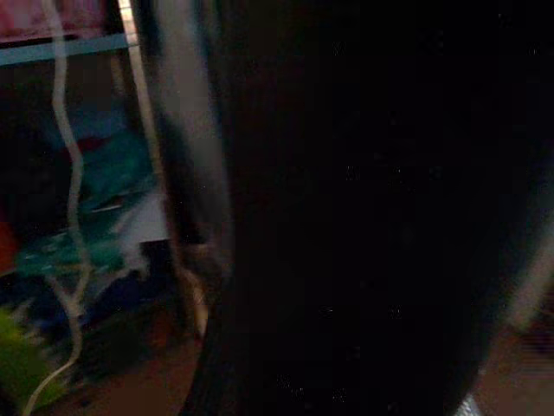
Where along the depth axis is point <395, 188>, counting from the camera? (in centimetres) 5.6 cm
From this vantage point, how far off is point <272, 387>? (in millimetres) 70 mm
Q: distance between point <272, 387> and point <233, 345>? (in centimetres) 1.1 cm
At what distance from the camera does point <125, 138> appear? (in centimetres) 84.7 cm
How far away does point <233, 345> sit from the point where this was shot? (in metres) 0.072 m
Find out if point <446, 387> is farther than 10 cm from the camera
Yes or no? no
